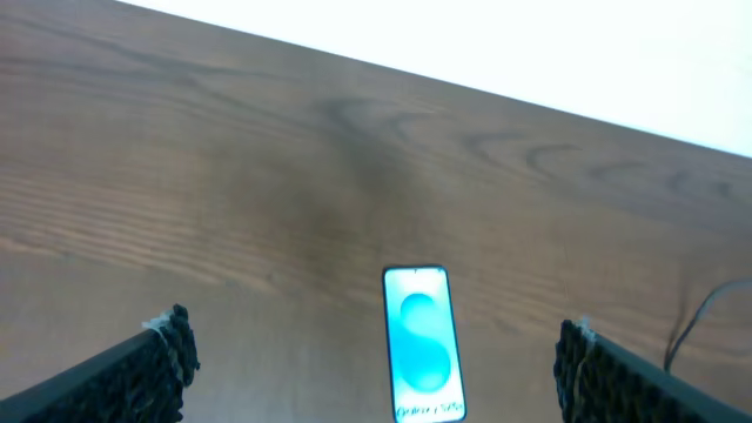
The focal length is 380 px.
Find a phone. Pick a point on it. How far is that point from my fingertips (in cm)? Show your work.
Where the fingertips would meet: at (375, 346), depth ≈ 9.5 cm
Phone: at (421, 334), depth ≈ 40.6 cm
Forward = object depth − fingertip depth = 40.6 − 9.5 = 31.1 cm
Right of the fingertips ≈ 4.5 cm
Down from the fingertips ≈ 9.7 cm
Straight-line distance = √(forward² + right² + down²) = √(31.1² + 4.5² + 9.7²) = 32.9 cm
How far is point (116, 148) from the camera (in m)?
0.434
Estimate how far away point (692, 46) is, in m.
0.482
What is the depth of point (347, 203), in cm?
46.1
